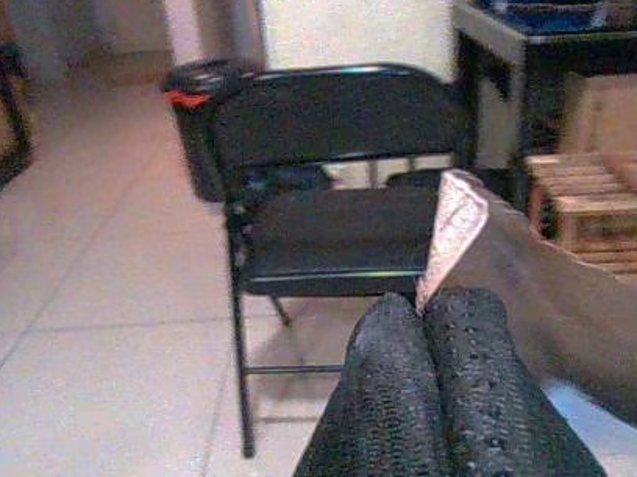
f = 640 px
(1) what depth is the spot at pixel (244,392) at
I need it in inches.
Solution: ~44.5 in
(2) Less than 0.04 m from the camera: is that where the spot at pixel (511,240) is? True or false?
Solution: false
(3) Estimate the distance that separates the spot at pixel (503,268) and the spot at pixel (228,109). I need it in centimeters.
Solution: ~88.6 cm
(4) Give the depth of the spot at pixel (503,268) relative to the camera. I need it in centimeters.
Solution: ~10.2 cm
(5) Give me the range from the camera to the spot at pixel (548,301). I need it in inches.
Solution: ~4.2 in
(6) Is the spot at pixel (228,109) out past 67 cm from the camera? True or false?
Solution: true
